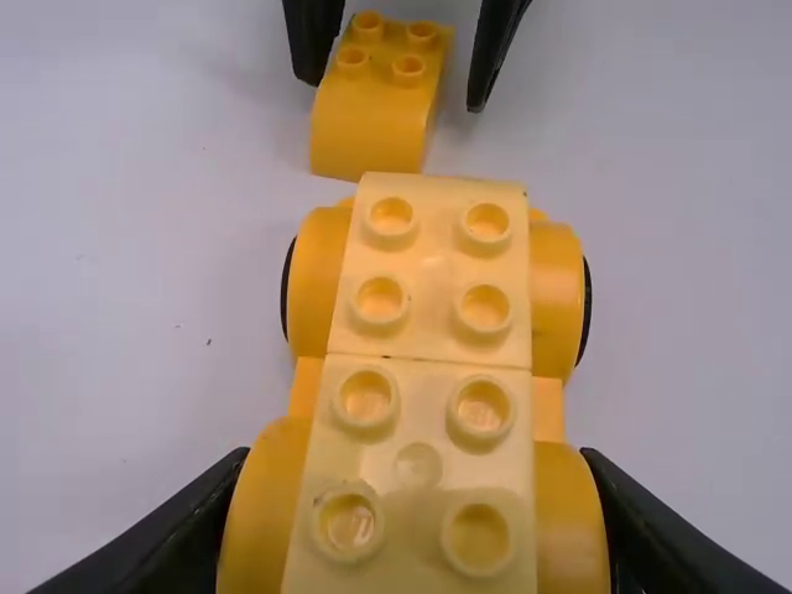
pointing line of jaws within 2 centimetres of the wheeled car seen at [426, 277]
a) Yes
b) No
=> b
